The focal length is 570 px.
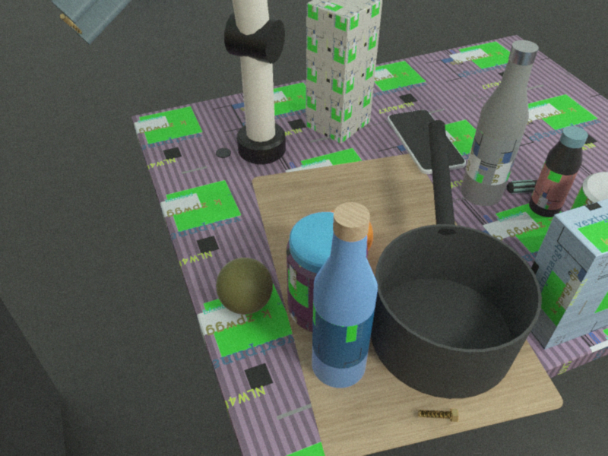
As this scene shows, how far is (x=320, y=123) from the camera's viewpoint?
92.1 cm

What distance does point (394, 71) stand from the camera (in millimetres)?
1073

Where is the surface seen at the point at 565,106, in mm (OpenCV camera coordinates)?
(456, -212, 992)

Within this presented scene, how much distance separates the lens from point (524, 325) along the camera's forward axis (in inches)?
24.09

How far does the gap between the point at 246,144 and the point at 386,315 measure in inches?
15.54

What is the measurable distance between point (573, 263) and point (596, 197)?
0.14 m

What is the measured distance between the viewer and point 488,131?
2.409ft

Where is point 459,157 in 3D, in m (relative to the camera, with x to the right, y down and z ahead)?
(0.240, -0.109, 0.877)

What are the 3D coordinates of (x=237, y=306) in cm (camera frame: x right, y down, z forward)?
(-7.5, 8.9, 64.3)

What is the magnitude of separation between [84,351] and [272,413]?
3.492 feet

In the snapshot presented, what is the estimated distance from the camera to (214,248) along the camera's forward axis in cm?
75.5

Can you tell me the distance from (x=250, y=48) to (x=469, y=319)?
1.445 feet

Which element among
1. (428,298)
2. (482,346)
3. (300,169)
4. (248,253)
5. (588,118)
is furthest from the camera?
(588,118)

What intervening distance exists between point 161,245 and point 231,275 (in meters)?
1.18

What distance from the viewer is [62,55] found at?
258.6 centimetres

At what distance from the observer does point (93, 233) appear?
70.80 inches

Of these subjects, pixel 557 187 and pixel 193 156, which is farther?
pixel 193 156

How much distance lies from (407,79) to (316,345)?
0.64m

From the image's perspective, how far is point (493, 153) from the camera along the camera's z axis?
74.8 centimetres

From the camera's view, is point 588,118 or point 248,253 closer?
point 248,253

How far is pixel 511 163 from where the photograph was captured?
2.523 ft

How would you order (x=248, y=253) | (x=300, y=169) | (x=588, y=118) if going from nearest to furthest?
(x=248, y=253) < (x=300, y=169) < (x=588, y=118)
